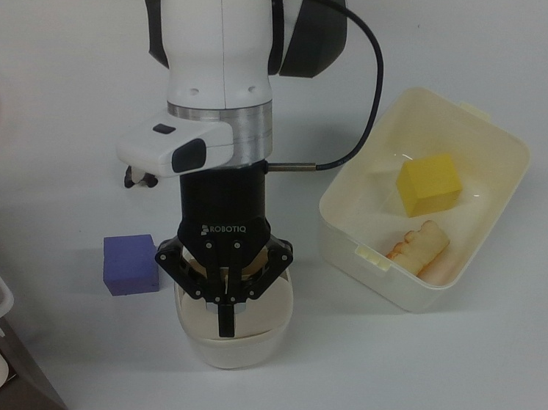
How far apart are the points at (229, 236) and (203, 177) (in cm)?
7.0
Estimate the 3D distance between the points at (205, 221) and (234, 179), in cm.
4.5
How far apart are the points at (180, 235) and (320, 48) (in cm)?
20.9
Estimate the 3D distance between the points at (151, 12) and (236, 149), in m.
0.141
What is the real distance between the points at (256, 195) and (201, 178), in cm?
5.0
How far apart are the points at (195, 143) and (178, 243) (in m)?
0.126
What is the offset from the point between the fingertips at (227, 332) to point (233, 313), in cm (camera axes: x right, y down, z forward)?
0.7, -2.1, -1.7
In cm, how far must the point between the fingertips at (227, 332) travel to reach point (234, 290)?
5.6
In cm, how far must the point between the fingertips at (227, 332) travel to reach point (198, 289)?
6.0
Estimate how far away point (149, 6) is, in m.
0.548
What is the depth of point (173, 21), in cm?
49.2
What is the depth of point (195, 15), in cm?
48.1
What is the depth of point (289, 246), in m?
0.605
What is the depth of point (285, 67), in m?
0.604
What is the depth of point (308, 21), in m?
0.572
